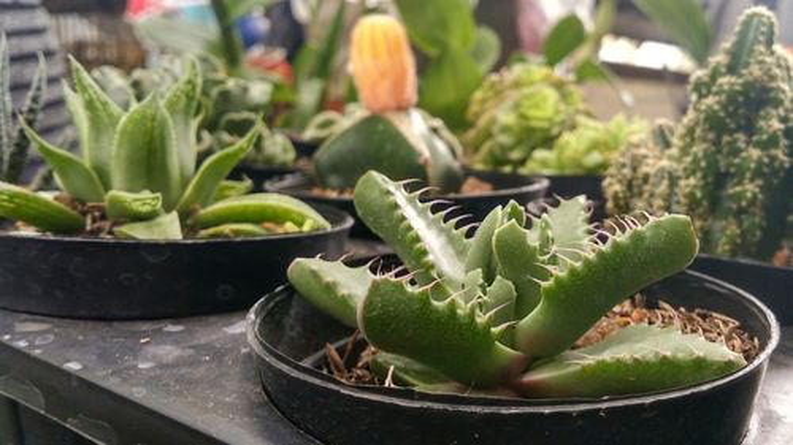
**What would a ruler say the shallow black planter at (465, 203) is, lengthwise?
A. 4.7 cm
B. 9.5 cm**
B

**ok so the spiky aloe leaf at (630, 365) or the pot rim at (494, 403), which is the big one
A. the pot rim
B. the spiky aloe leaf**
A

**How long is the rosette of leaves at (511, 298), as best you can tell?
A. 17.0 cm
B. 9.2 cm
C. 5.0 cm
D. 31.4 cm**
B

